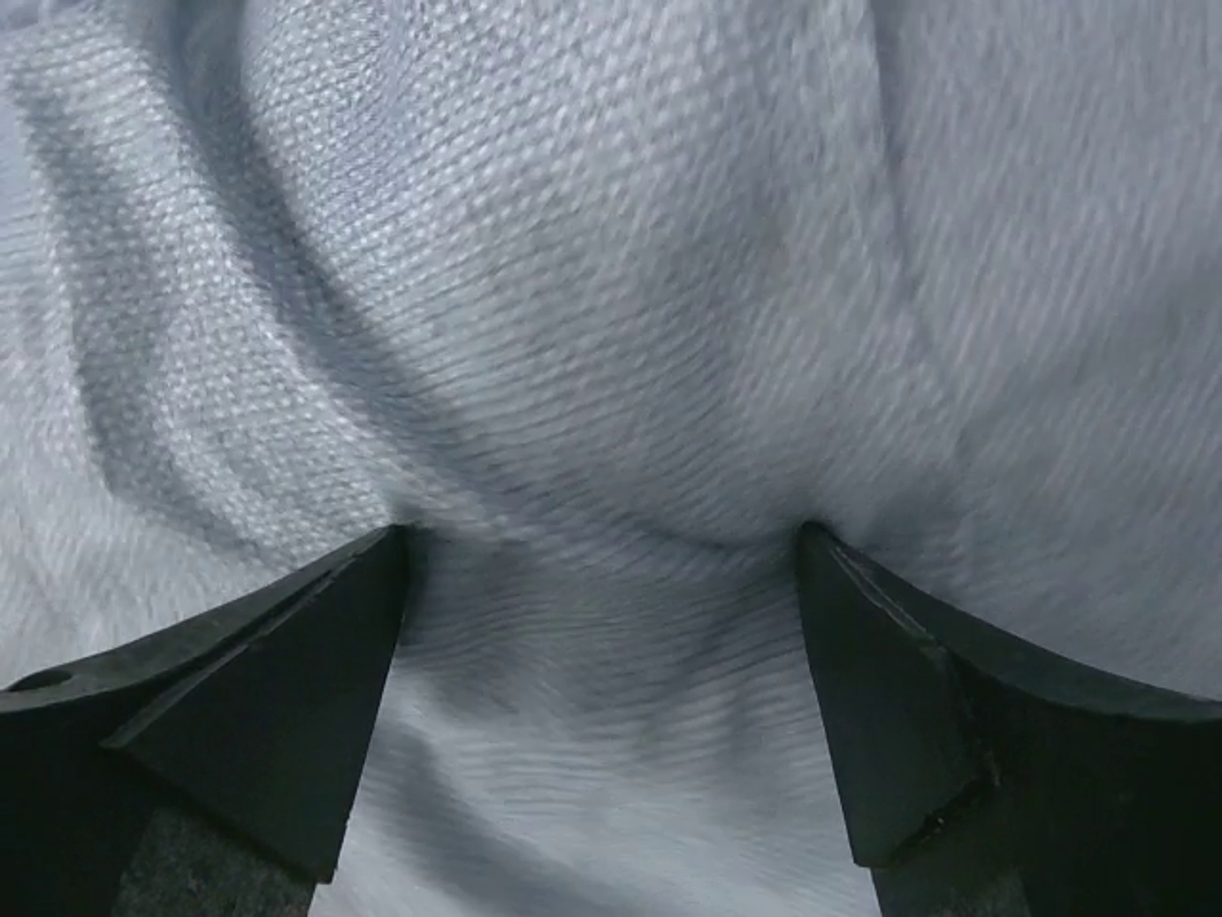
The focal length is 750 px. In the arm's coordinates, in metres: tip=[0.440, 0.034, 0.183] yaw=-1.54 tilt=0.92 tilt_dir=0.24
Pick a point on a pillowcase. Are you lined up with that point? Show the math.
Pillowcase: at (611, 287)
Going straight down, the gripper lands at: (599, 547)
Offset right in the picture ≈ 0.010 m
Offset up in the picture ≈ 0.046 m
Picture right, in the arm's axes = (cos(yaw), sin(yaw)) = (cos(-1.54), sin(-1.54)) = (0.031, -1.000)
Picture up, in the arm's axes = (-sin(yaw), cos(yaw)) = (1.000, 0.031)
Move = offset right * picture right + offset up * picture up = 0.010 * (0.031, -1.000) + 0.046 * (1.000, 0.031) = (0.046, -0.009) m
New position = tip + move = (0.440, 0.034) + (0.046, -0.009) = (0.486, 0.025) m
Length of the move = sqrt(0.046^2 + (-0.009)^2) = 0.047 m
Lined up (within 0.02 m)? 0.047 >= 0.02, so no
